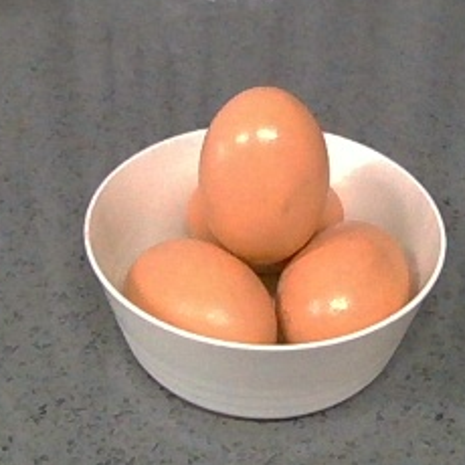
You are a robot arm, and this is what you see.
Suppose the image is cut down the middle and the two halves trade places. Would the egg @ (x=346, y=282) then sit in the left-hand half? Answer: Yes.
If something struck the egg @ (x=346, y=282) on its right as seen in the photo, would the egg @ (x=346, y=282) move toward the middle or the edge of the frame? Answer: The middle.
